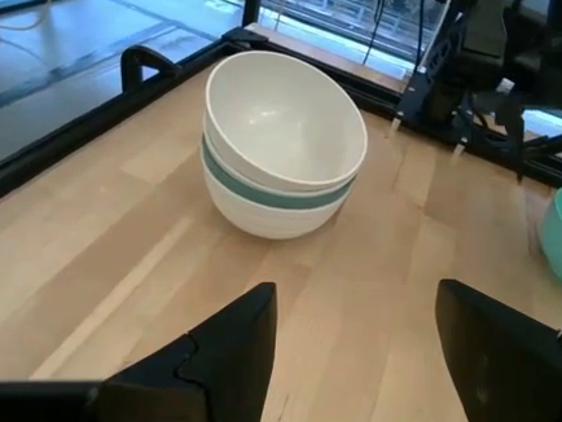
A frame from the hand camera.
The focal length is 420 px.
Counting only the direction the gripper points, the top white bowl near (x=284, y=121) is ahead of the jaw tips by 339 mm.
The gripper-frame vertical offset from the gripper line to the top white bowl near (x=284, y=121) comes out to 15 mm up.
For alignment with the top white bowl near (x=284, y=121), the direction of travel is left.
